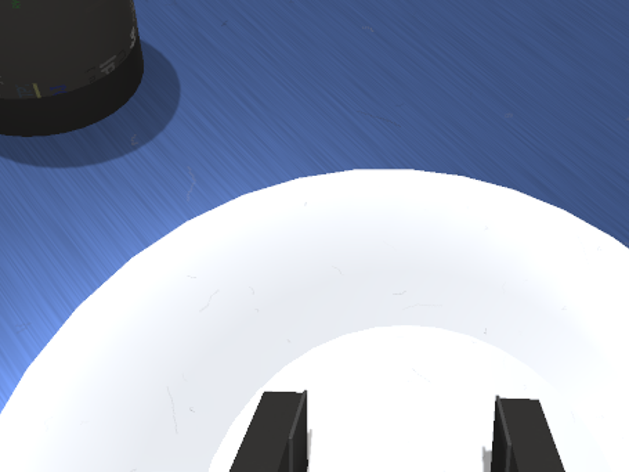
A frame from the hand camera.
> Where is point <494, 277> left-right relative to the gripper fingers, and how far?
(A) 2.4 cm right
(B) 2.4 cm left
A
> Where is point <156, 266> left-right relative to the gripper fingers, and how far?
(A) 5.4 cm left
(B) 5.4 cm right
A
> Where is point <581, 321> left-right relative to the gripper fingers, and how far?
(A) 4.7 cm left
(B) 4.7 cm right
B
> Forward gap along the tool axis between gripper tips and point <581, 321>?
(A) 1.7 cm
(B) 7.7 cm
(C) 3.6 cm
C
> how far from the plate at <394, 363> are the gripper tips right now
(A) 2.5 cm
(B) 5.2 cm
A
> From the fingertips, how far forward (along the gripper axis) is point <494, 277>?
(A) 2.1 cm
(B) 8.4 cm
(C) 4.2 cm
C
